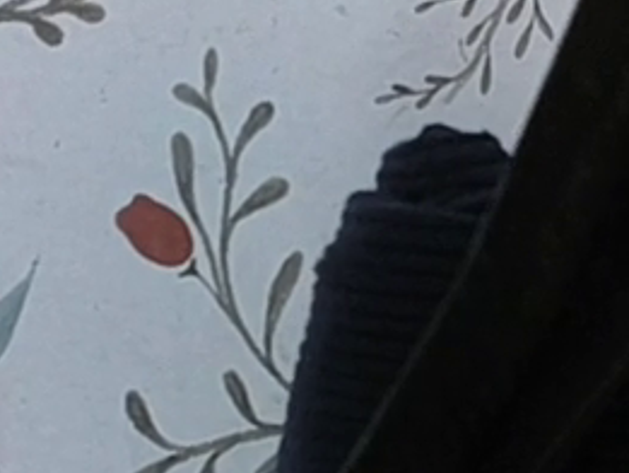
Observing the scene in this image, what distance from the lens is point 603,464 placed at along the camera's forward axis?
6.8 centimetres

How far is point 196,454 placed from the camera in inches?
3.98

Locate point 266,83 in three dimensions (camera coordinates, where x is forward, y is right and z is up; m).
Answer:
(0.109, -0.007, 0.021)

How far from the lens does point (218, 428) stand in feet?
0.335

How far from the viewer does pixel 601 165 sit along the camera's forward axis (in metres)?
0.045

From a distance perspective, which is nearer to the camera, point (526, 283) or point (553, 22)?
point (526, 283)

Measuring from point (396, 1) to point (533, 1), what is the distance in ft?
0.075

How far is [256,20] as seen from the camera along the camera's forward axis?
0.362ft

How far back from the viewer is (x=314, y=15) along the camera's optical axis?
112 millimetres

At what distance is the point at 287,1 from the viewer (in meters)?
0.112

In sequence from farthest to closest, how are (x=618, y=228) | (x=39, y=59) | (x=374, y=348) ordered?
(x=39, y=59)
(x=374, y=348)
(x=618, y=228)

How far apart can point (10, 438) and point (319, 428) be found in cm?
4.4

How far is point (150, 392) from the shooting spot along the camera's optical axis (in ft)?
0.331

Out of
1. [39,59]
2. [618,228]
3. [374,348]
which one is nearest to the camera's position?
[618,228]

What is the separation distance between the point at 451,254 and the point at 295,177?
0.043 meters

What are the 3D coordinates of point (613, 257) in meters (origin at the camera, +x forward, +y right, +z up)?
(0.046, 0.018, -0.001)

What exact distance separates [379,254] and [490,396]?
2.5cm

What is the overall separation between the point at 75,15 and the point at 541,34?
0.224 feet

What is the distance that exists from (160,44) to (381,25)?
0.031m

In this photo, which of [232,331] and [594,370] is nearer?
[594,370]

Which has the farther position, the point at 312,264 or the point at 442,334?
the point at 312,264

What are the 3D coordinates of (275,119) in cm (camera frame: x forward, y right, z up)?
(10.9, -0.5, 1.6)

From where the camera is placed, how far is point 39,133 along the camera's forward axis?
0.333ft
